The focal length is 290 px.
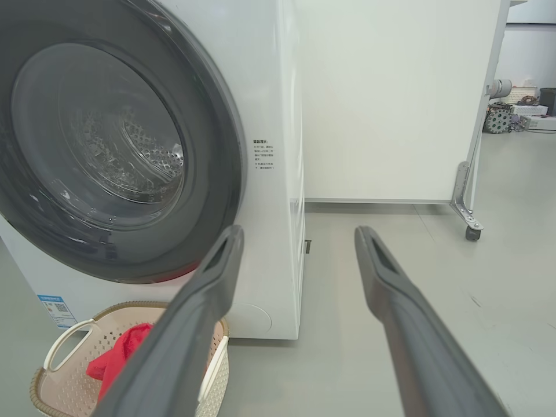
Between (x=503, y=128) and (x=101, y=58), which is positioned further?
(x=503, y=128)

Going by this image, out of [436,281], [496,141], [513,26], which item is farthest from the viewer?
[513,26]

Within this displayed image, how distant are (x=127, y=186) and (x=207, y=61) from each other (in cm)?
28.3

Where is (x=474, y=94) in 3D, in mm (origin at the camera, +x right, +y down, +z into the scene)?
(630, -367, 905)

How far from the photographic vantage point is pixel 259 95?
1.317 feet

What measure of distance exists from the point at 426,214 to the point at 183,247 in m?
1.018

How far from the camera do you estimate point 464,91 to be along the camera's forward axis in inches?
35.63

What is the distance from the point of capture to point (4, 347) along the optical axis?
669 mm

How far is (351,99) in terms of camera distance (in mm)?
971

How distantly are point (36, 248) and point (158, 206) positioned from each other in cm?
29.3

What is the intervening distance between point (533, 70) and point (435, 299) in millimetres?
3415

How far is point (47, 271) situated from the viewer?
0.591 metres

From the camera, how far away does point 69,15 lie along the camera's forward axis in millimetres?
352

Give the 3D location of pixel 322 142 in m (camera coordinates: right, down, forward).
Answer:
(0.162, -0.241, 1.050)

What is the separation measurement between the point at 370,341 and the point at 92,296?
62.6cm

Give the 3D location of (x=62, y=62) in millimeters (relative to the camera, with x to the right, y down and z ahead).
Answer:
(-306, -208, 416)

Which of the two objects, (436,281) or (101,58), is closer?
(101,58)

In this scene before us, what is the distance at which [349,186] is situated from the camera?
1.107 m

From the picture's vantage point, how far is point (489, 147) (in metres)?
1.960

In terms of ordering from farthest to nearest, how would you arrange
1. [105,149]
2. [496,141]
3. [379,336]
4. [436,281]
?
[496,141] > [436,281] > [379,336] > [105,149]

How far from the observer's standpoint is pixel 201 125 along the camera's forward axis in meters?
0.382

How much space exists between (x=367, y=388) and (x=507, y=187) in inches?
51.14

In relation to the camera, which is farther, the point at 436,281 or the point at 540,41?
the point at 540,41
